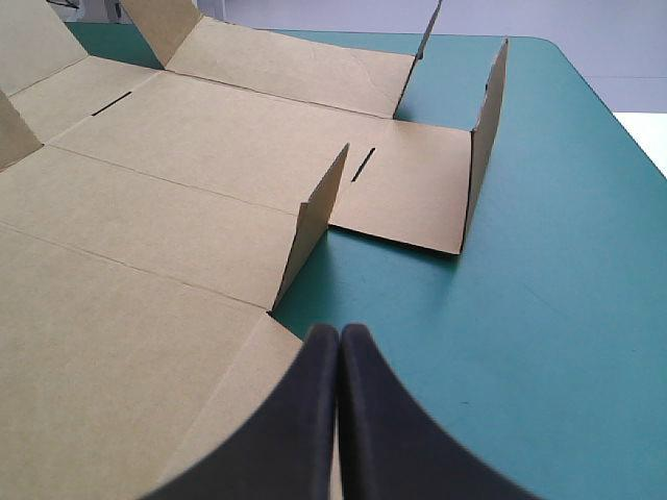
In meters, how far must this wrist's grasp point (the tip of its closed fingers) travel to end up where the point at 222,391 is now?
0.189

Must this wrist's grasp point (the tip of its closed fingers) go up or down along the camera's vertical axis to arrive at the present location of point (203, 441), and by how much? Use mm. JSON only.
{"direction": "down", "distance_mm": 79}

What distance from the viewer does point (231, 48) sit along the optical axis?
63.3 cm

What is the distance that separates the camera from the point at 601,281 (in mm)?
368

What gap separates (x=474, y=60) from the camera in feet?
2.135

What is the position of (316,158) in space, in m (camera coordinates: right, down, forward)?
(-0.014, -0.061, 0.470)

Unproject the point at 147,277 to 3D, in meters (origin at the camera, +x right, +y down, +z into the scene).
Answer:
(-0.126, 0.035, 0.353)

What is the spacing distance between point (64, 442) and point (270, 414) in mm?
237

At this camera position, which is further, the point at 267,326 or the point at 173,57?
the point at 173,57

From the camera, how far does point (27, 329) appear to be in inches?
12.43

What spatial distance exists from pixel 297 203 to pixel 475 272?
5.90 inches

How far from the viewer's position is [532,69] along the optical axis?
0.640 m

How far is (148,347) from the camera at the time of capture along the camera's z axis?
310 millimetres

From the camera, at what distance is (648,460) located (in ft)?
0.892

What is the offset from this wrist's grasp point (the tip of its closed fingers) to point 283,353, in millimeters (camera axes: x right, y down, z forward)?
(-30, 45, 188)

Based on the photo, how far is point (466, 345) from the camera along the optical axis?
0.322 metres

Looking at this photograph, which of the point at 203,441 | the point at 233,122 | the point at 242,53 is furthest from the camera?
the point at 242,53

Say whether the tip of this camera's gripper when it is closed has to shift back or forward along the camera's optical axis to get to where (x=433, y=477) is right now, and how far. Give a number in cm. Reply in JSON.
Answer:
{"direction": "back", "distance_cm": 5.8}

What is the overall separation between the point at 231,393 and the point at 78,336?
0.103 m

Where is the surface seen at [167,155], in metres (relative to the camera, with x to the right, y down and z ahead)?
(-0.149, -0.064, 0.468)

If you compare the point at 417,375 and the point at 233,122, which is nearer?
the point at 417,375

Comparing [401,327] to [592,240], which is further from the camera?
[592,240]

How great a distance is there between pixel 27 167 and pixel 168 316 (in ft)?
0.730

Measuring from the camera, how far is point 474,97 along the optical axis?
577 mm

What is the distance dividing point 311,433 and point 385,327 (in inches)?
10.20

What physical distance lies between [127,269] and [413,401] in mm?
312

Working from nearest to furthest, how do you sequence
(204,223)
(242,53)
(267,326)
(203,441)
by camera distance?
1. (203,441)
2. (267,326)
3. (204,223)
4. (242,53)
